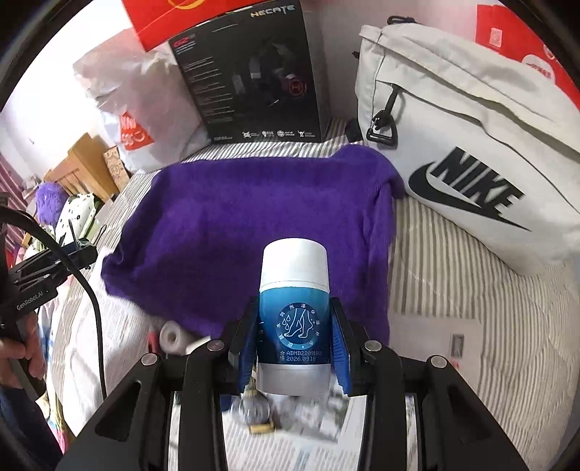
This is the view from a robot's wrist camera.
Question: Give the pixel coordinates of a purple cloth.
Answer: (246, 217)

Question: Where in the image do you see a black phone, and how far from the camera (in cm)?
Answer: black phone not visible

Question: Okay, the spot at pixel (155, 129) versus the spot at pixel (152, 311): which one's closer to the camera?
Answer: spot at pixel (152, 311)

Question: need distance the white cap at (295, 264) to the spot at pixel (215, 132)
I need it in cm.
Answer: 36.0

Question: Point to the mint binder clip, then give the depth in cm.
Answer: not in the image

